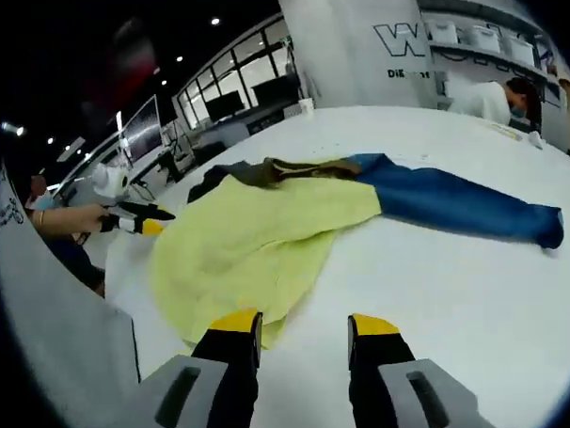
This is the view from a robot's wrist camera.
Operator: What is the Euclidean distance between the spot at pixel (321, 369) and the spot at pixel (280, 270)?
Options: 6.5 centimetres | 11.3 centimetres | 19.9 centimetres | 34.8 centimetres
Robot: 11.3 centimetres
Operator: Does the spot at pixel (280, 270) appear closer to the camera than the spot at pixel (234, 317) in this picture?
Options: Yes | No
Robot: No
Operator: Which is at a greater distance from the camera, the spot at pixel (207, 307) or the spot at pixel (436, 274)?
Options: the spot at pixel (436, 274) | the spot at pixel (207, 307)
Robot: the spot at pixel (207, 307)
